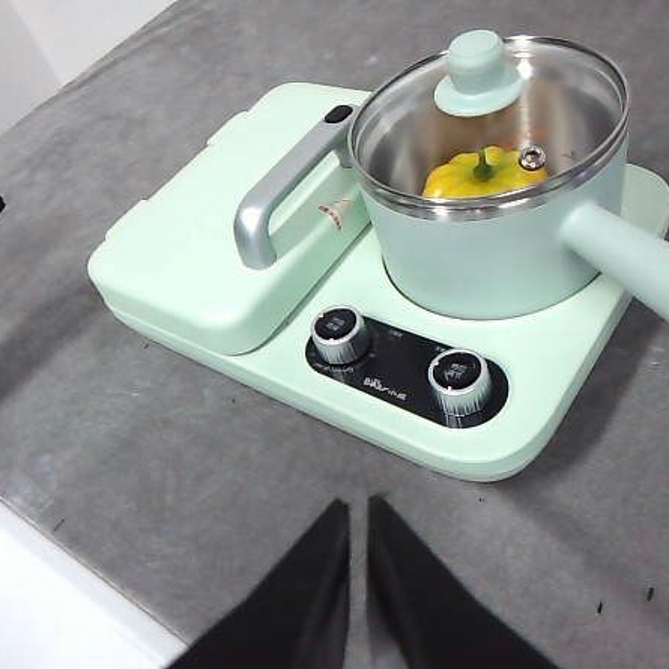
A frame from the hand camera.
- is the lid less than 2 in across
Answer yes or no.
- no
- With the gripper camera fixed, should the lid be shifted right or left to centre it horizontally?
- left
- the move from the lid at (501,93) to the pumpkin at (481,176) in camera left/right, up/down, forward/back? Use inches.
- left by 0.1 in, then down by 1.3 in, then forward by 1.5 in
